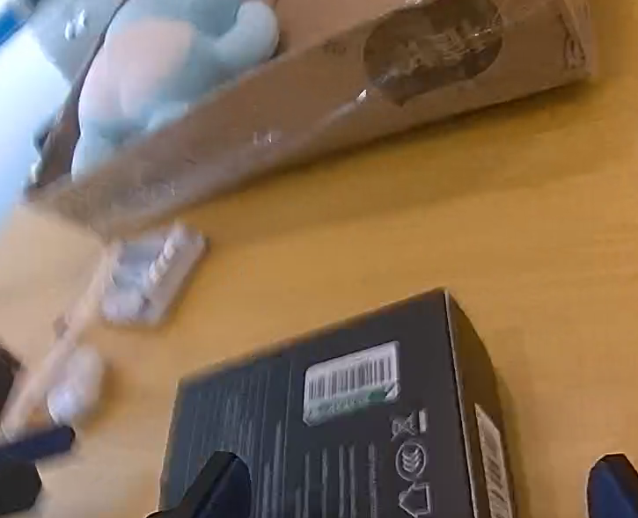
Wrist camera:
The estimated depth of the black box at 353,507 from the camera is 119 millimeters.
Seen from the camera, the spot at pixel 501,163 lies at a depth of 232 millimeters.
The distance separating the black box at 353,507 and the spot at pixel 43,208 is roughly 373 millimeters.
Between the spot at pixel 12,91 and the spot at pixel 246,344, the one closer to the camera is the spot at pixel 246,344.
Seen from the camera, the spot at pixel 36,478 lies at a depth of 212 millimeters.
